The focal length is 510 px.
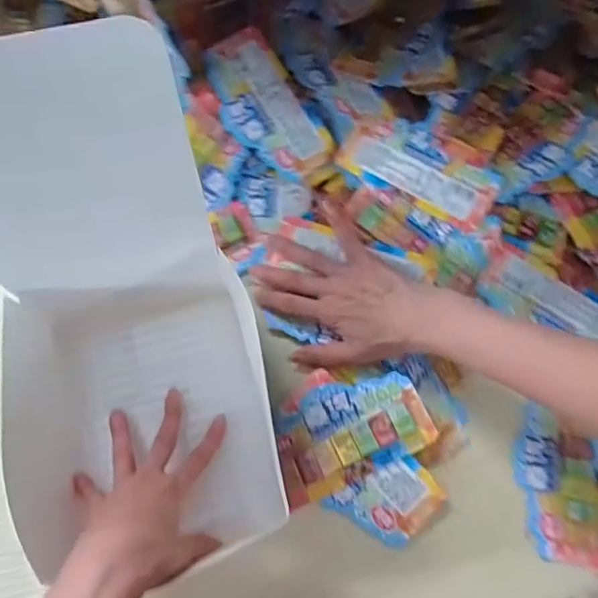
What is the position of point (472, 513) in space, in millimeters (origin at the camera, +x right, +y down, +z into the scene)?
(156, 192, 458)

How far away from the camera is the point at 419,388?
0.456 m

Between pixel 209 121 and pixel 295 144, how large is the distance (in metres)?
0.083

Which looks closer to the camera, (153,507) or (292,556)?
(153,507)

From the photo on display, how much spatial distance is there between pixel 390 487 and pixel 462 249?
0.220m

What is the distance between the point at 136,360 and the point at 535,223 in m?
0.386

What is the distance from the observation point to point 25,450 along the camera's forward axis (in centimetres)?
34.2

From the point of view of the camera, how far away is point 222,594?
42.4 centimetres

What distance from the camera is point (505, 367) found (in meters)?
0.371

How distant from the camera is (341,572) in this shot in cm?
45.8

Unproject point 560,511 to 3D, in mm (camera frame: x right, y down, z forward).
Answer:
(217, 176, 423)

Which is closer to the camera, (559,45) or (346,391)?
(346,391)

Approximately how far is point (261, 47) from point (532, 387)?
385 millimetres

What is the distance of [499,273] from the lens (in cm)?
47.1

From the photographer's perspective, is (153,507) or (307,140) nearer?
(153,507)

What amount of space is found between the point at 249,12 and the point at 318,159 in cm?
16.0

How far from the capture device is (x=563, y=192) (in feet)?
1.606

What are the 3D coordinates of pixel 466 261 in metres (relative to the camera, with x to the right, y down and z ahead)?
(0.154, -0.035, 0.469)

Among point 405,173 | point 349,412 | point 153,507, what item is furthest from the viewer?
point 405,173

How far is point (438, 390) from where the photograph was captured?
1.492 ft

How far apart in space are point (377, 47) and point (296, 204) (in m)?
0.162

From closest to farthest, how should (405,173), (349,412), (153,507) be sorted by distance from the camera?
1. (153,507)
2. (349,412)
3. (405,173)

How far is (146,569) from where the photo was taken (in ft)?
0.992
